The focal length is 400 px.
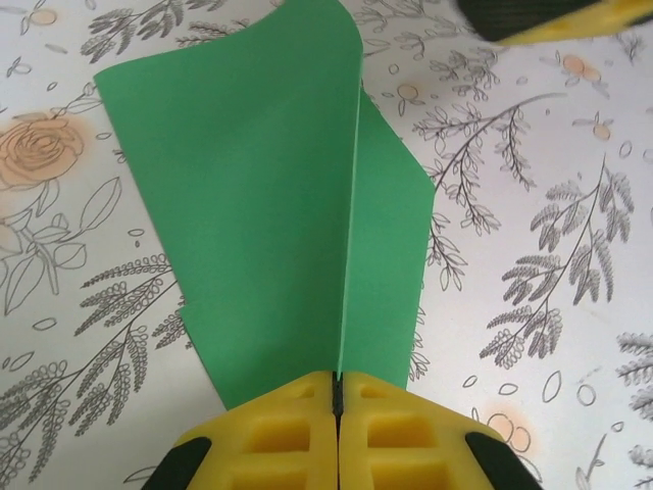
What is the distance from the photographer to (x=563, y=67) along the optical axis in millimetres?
192

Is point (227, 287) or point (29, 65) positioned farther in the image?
point (29, 65)

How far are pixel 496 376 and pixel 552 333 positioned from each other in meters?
0.03

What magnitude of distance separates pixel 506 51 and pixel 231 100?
0.14 metres

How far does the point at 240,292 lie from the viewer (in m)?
0.12

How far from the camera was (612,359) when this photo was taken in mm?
129

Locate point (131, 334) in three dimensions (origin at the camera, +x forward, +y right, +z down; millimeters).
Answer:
(110, -55, 25)

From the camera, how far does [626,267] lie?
146mm

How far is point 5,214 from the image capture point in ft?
0.39

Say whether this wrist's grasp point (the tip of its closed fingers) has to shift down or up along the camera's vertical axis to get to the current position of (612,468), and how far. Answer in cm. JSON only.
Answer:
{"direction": "down", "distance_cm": 3.0}

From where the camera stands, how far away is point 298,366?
112 mm

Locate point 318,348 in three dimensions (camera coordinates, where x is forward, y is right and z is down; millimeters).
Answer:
(115, -3, 30)

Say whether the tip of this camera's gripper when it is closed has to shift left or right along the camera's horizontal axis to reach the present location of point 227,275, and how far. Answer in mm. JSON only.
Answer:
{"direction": "left", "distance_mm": 33}

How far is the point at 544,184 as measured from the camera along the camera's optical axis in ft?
0.52

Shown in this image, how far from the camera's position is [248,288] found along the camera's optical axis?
12.0 cm

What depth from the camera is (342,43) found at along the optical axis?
16.8cm

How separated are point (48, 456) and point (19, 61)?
136mm

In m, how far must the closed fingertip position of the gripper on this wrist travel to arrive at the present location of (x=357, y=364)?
0.02

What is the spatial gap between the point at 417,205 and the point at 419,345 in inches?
1.97

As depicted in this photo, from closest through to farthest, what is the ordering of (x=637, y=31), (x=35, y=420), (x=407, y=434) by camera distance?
(x=407, y=434), (x=35, y=420), (x=637, y=31)

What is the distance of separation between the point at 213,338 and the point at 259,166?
0.06m

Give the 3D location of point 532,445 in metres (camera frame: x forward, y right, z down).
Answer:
(0.113, 0.058, 0.058)

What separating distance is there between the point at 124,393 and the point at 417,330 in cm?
8.4

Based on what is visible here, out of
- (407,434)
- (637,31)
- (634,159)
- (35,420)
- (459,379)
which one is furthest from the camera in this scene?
(637,31)

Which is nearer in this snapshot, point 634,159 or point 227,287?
point 227,287

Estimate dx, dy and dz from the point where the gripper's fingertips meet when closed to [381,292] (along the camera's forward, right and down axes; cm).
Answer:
(3.2, 1.4, -2.0)
